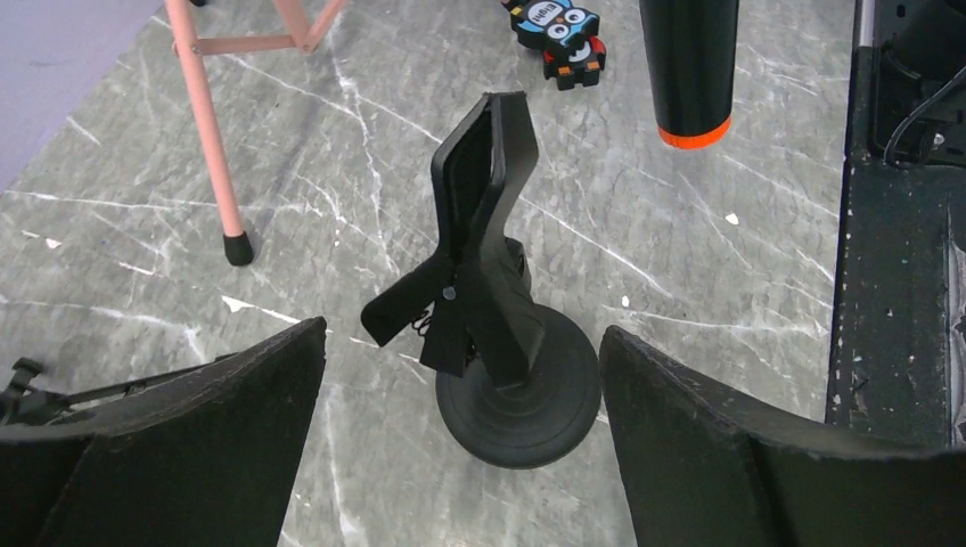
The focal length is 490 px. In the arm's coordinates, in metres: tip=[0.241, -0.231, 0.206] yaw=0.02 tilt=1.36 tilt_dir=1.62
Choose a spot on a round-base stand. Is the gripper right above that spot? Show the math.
Round-base stand: at (517, 426)
Going straight down, the gripper lands at: (461, 334)
Offset right in the image ≈ 0.005 m
Offset up in the image ≈ 0.005 m, ignoring height (the point only appears below the landing spot because of the viewpoint)
Image right, in the arm's axes = (cos(yaw), sin(yaw)) = (cos(0.02), sin(0.02)) = (1.000, 0.020)
Image up, in the arm's axes = (-sin(yaw), cos(yaw)) = (-0.020, 1.000)
Move = offset right × image right + offset up × image up = 0.005 × (1.000, 0.020) + 0.005 × (-0.020, 1.000) = (0.005, 0.005) m
Goal = tip + move = (0.241, -0.231) + (0.005, 0.005) = (0.246, -0.226) m
Distance to move = √(0.005² + 0.005²) = 0.007 m
Lined up (within 0.02 m)? 0.007 < 0.02, so yes
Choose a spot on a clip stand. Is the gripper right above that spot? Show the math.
Clip stand: at (512, 352)
Going straight down, the gripper lands at: (461, 334)
Offset right in the image ≈ 0.016 m
Offset up in the image ≈ -0.008 m
Image right, in the arm's axes = (cos(yaw), sin(yaw)) = (cos(0.02), sin(0.02)) = (1.000, 0.020)
Image up, in the arm's axes = (-sin(yaw), cos(yaw)) = (-0.020, 1.000)
Move = offset right × image right + offset up × image up = 0.016 × (1.000, 0.020) + (-0.008) × (-0.020, 1.000) = (0.016, -0.008) m
Goal = tip + move = (0.241, -0.231) + (0.016, -0.008) = (0.257, -0.239) m
Distance to move = √(0.016² + (-0.008)²) = 0.018 m
Lined up (within 0.02 m)? 0.018 < 0.02, so yes
